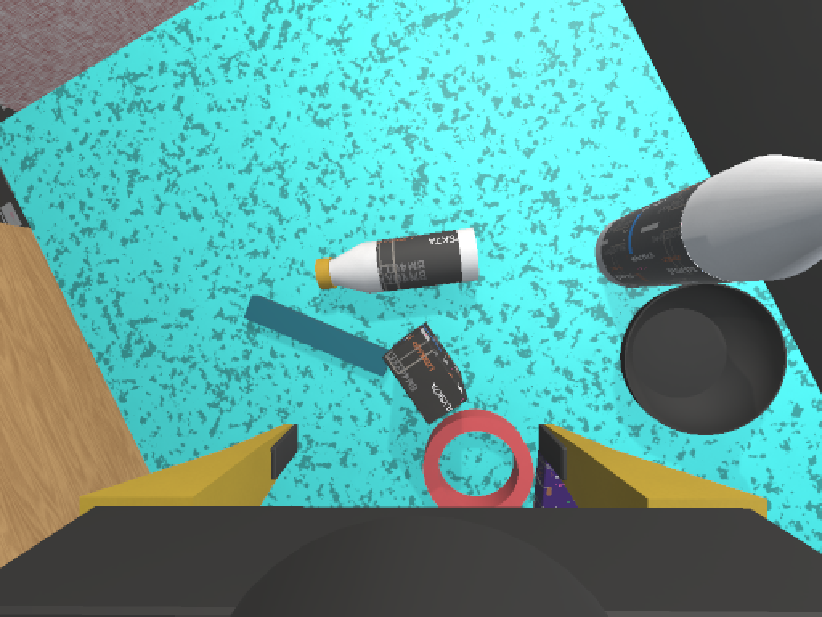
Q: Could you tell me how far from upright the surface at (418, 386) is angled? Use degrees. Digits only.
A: 90
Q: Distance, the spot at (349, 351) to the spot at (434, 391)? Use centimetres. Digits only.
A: 13
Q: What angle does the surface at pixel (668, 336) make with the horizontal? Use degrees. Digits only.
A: 0
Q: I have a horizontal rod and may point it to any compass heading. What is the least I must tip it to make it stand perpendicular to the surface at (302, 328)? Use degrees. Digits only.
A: 89
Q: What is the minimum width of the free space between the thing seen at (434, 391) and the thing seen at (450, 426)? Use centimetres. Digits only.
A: 3
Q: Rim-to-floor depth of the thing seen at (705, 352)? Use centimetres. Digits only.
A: 3
